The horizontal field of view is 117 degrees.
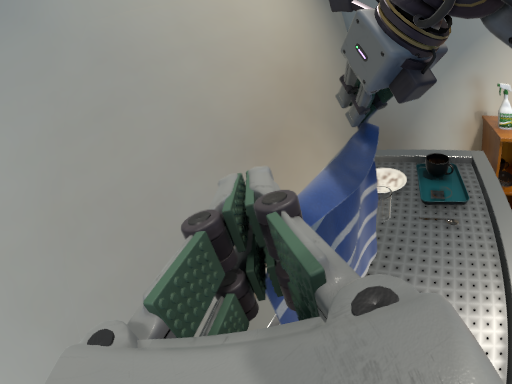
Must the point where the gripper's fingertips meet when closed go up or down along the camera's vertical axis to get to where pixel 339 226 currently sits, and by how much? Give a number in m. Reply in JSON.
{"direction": "down", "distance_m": 0.024}

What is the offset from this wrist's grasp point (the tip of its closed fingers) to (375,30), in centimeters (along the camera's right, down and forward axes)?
(9.3, -14.4, 2.4)

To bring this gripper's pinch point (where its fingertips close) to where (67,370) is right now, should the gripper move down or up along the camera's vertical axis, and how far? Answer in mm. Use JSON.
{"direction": "down", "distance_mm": 19}

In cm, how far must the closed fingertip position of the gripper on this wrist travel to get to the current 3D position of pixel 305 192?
7.5

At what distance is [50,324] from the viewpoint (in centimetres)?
23.0

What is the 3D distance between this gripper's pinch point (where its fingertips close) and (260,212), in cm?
4.7

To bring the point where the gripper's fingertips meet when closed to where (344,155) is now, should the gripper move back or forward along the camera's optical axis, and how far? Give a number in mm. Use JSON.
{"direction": "forward", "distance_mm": 121}

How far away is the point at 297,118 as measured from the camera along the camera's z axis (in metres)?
0.780

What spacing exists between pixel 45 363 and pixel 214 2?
0.757 m

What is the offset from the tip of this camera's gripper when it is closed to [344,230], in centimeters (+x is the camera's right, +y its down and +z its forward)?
(10.8, 3.0, 16.4)

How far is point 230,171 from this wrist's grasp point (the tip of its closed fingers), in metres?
0.414

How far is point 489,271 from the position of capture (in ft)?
1.352

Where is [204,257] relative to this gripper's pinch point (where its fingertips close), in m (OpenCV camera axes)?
(-0.017, 0.004, -0.050)

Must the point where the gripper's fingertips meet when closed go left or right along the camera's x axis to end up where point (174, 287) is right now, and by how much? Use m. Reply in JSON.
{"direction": "left", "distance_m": 0.022}

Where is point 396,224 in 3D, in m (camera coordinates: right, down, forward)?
(0.441, 0.102, 0.696)

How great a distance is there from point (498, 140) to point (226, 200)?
1620mm

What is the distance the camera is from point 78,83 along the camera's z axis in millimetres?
264

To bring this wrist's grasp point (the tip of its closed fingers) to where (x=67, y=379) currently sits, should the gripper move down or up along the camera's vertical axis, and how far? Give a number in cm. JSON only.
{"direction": "down", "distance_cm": 1.9}

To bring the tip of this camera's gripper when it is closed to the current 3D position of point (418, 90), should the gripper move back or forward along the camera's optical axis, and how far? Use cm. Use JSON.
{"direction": "forward", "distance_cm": 4.5}

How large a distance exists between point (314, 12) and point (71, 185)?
3.845 feet
